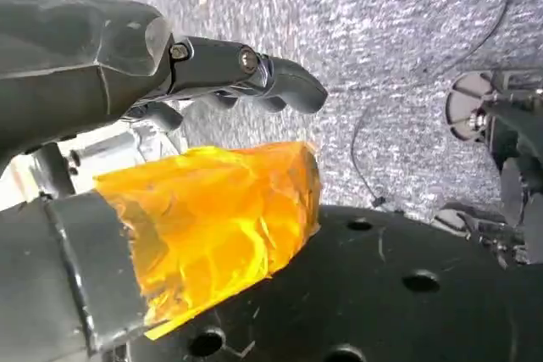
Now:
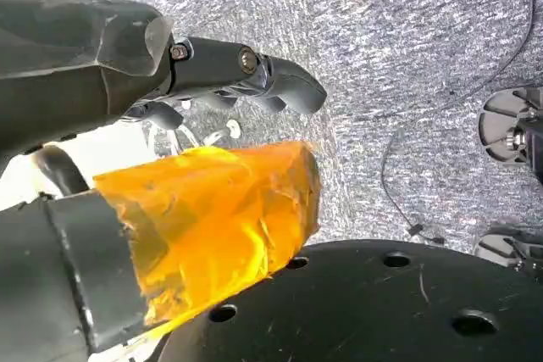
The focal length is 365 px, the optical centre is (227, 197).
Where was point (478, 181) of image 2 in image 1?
[440, 159]
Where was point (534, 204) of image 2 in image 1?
[487, 183]
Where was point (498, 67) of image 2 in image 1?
[470, 48]
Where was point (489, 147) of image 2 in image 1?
[453, 127]
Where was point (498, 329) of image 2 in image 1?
[441, 286]
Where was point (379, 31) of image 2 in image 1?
[361, 2]
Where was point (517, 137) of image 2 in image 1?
[479, 118]
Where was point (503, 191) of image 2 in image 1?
[461, 169]
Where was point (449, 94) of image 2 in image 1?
[422, 72]
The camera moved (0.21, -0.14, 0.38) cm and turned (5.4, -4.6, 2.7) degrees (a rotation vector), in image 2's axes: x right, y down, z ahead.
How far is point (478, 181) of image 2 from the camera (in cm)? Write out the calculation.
In image 1: (440, 159)
Lens distortion: small
With the camera's turn undone = (440, 159) rotated by (-5.4, 4.6, -2.7) degrees = (478, 181)
Parallax in x = 478 − 478 = 0 px, too small to triangulate
Depth ≈ 46.2 cm
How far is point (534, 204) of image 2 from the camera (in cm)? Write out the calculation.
In image 1: (487, 183)
Lens distortion: small
With the camera's turn undone = (487, 183) rotated by (-5.4, 4.6, -2.7) degrees = (534, 204)
Parallax in x = 534 − 534 = 0 px, too small to triangulate
Depth ≈ 42.9 cm
